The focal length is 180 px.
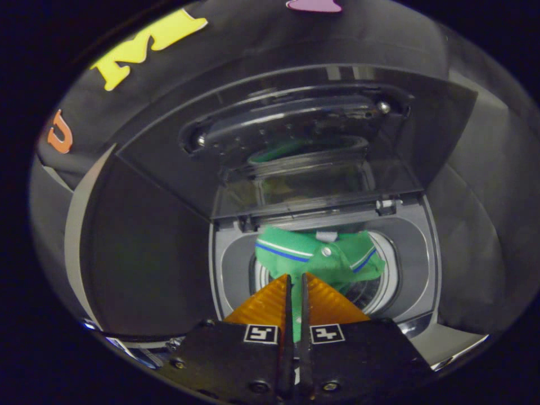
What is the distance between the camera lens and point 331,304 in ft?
0.268

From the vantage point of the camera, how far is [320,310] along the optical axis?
76mm

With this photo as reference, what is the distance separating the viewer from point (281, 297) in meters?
0.094

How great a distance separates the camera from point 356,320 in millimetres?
62

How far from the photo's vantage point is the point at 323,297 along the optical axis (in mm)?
91
